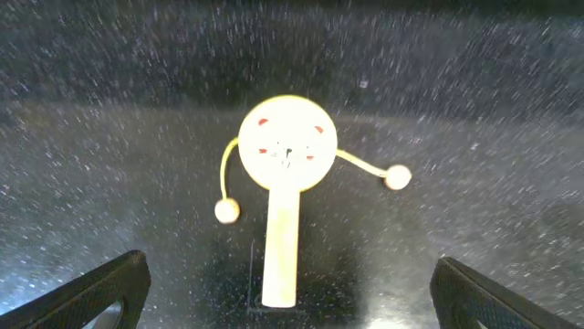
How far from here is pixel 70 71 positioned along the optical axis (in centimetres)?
17.1

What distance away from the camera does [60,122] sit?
0.166m

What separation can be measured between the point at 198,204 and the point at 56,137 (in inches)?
3.48

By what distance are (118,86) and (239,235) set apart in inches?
4.34

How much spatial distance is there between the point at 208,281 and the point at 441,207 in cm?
13.2

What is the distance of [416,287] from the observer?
157 millimetres

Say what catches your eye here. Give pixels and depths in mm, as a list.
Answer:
- rattle drum (286, 146): 152 mm

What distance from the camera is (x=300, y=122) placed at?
0.155m

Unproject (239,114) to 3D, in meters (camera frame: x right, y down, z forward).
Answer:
(-0.029, -0.030, 0.170)

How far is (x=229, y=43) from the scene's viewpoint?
6.99 inches

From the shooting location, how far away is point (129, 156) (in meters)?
0.164

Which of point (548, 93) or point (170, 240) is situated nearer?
point (170, 240)

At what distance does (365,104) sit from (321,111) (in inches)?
1.31

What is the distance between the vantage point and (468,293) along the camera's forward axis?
78 mm

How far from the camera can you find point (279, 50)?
178 millimetres

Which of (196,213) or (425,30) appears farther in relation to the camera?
(425,30)

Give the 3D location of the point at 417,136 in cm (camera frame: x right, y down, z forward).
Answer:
(7.3, -1.8, 17.2)
